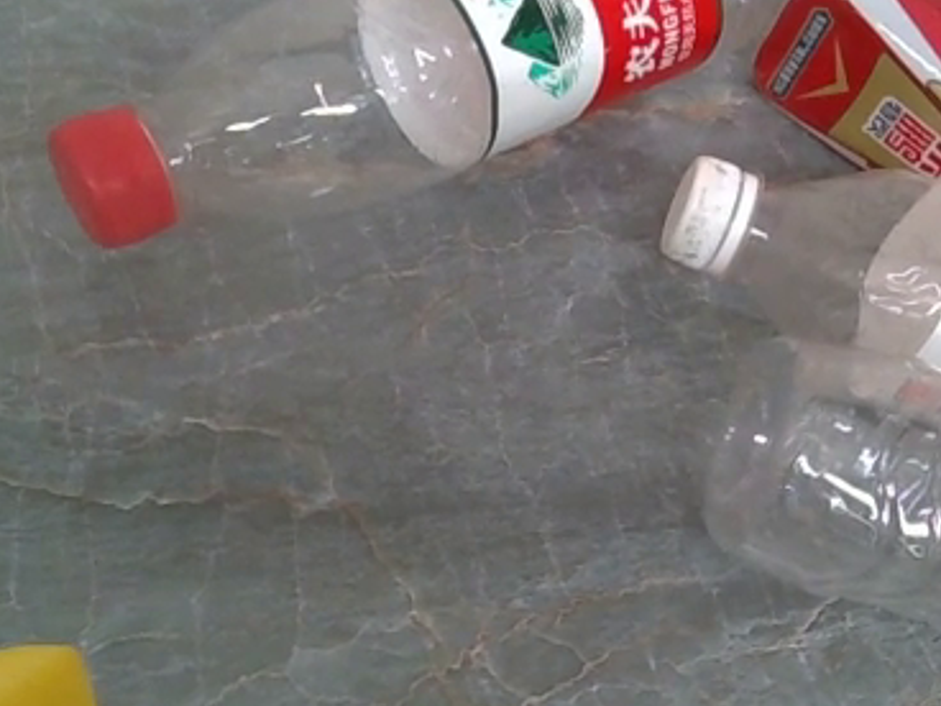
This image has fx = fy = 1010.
> To widen the gap between the white-capped bottle at column 896, row 262 and the red cap at column 108, row 157, which way in the picture should the white-capped bottle at column 896, row 262 be slid, left or right?
right
> A guess about which side of the red cap at column 108, row 157 the white-capped bottle at column 896, row 262 is on turned out correct. Which side was guessed, left or right?
right
